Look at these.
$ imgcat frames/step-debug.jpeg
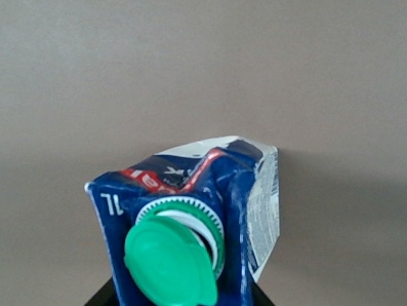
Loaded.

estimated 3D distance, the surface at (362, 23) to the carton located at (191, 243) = 0.24 m
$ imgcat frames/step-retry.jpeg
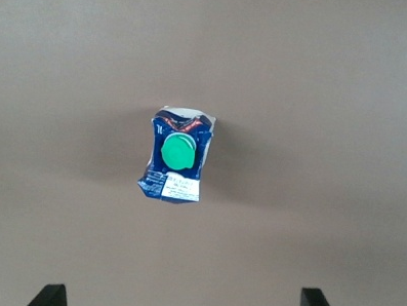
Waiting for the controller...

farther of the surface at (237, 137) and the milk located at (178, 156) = the surface at (237, 137)
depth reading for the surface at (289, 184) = 0.57 m
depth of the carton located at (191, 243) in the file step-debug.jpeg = 0.12 m
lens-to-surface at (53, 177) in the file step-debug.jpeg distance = 0.34 m
